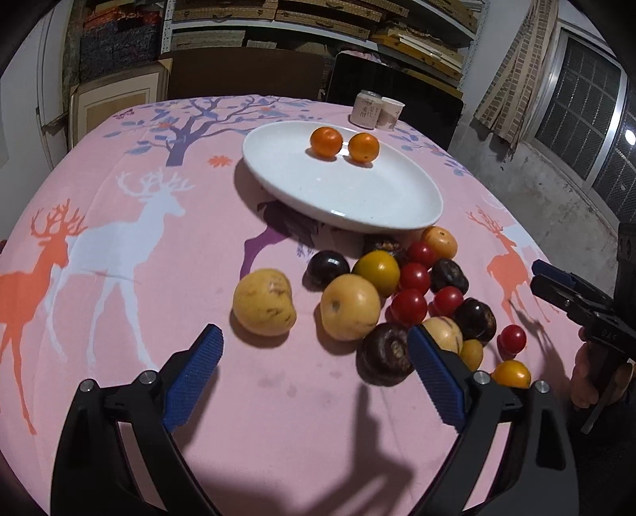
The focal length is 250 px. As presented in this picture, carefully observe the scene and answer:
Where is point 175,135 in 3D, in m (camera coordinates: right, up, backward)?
(-0.224, 0.204, -0.310)

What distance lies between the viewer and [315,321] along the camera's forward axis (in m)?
0.168

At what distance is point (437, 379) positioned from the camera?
7.7cm

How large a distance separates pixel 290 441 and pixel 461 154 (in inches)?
76.47

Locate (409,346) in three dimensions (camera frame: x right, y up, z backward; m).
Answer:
(0.046, -0.041, -0.108)

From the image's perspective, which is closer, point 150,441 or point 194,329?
point 150,441

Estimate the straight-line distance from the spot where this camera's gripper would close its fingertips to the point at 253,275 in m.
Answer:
0.046

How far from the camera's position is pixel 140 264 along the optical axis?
6.22 inches

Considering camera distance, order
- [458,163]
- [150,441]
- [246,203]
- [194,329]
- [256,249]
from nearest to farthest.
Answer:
[150,441], [194,329], [256,249], [246,203], [458,163]

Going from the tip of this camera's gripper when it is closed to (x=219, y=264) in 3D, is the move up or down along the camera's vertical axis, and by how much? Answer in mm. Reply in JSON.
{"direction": "up", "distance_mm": 33}

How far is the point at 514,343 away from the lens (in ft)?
0.536

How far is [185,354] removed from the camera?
3.28 inches

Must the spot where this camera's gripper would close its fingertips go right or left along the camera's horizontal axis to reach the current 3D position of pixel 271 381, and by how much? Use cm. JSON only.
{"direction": "left", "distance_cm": 2.5}

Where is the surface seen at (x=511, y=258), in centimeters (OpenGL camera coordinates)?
(31.4, 0.5, -29.5)

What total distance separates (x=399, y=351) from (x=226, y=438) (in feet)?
0.388

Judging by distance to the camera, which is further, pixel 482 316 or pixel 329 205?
pixel 329 205

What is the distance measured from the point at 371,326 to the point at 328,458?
0.087 metres

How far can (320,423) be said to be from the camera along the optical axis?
0.397 ft

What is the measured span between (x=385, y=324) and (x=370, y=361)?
0.095 feet

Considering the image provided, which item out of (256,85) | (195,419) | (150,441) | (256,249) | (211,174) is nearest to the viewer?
(150,441)

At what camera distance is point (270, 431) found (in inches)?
4.41

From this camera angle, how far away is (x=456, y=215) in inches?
12.93

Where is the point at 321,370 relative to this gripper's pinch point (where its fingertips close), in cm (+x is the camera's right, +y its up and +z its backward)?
(0.5, -3.5, -1.5)

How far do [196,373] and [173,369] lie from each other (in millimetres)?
11

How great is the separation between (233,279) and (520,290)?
0.358m

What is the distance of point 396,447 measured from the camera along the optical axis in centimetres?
11.5

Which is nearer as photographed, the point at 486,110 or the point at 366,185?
the point at 366,185
